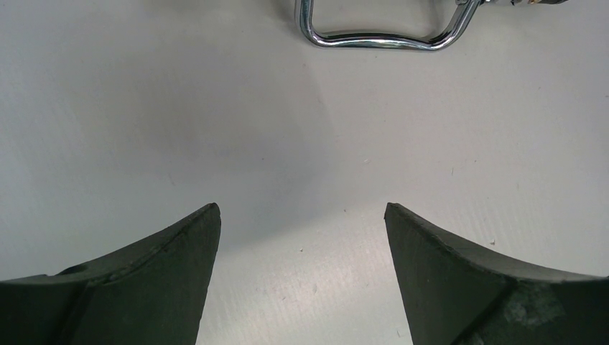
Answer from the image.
- Is pixel x=273, y=238 further back in the scene than pixel x=184, y=240? Write 1 for yes and 0 for no.
= 1
- Work out which of pixel x=196, y=17 and pixel x=218, y=226 is closer to the camera.
= pixel x=218, y=226
- Estimate depth: pixel x=57, y=29. [centimetres] A rough figure will do.
= 17
- Tell me how far into the scene pixel x=373, y=132 sits, measured from the camera. [centimetres] A rough figure will do.
= 21
- does pixel x=461, y=83 sit further than 40 cm away from the lens
Write 1 for yes and 0 for no.
= 0
- How far apart, point to point, are pixel x=57, y=29 and pixel x=218, y=226 (centimetres)? A rough figure will do.
= 14
- Please give distance of pixel x=373, y=132 from pixel x=461, y=83. [centimetres] A rough figure will do.
= 8
